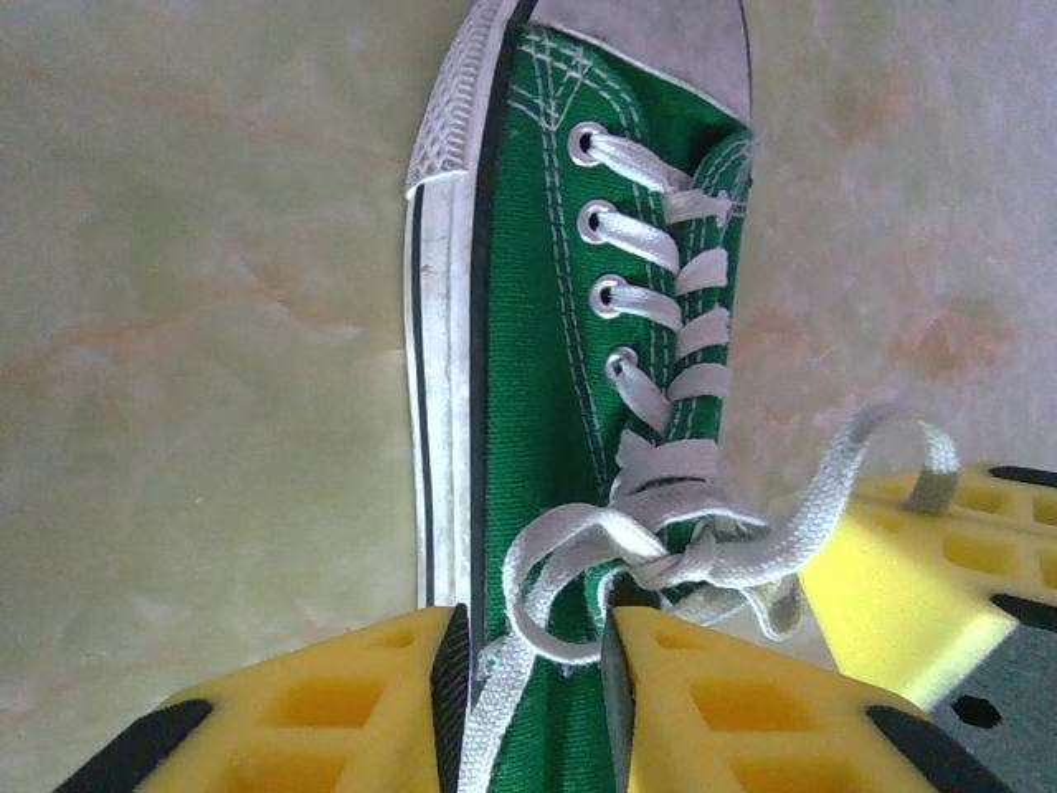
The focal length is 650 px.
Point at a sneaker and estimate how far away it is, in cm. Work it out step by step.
Pixel: (578, 180)
Edges: (412, 395), (725, 395)
Size in the image = 725 − 412 = 313 px
Physical size ≈ 6.7 cm
Depth = focal length × physical size ÷ size in the image = 650 × 6.7 ÷ 313 = 13.9 cm
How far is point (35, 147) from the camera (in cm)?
11.2
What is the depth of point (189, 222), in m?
0.126
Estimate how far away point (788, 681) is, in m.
0.069
